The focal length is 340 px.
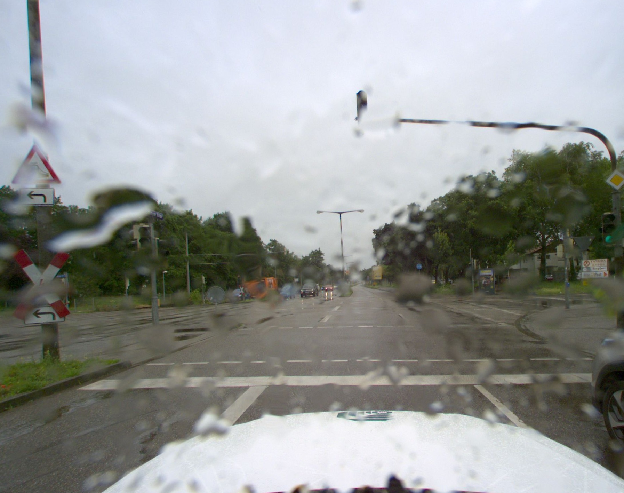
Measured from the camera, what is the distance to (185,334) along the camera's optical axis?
11774mm

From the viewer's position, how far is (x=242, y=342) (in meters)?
9.24

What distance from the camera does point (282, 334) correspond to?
33.2 ft

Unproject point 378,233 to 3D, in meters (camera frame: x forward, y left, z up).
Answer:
(65.21, -13.24, 2.45)

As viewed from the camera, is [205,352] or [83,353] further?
[205,352]

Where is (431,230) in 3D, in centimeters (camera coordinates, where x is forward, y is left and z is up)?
(4181, -1537, 201)

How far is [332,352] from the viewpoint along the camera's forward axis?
287 inches

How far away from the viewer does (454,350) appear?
7.03 meters

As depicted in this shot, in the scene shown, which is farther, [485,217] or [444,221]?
[444,221]

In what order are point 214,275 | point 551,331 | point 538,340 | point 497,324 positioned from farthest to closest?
point 214,275, point 497,324, point 551,331, point 538,340

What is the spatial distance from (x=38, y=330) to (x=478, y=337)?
9830 millimetres

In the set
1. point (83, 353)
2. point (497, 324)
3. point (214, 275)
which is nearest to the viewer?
point (83, 353)

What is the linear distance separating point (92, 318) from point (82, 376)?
1083 millimetres

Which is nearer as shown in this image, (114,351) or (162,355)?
(114,351)

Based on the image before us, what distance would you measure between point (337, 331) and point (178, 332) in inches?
223

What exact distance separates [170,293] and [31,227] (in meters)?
28.7

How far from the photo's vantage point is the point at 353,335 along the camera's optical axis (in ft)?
31.0

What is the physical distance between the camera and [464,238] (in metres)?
41.5

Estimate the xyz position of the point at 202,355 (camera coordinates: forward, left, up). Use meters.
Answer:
(7.63, 2.34, -2.38)

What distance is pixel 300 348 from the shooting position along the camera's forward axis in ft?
25.7

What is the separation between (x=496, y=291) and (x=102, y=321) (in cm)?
2968

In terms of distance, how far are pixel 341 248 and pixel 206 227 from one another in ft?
145

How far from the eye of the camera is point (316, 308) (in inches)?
803
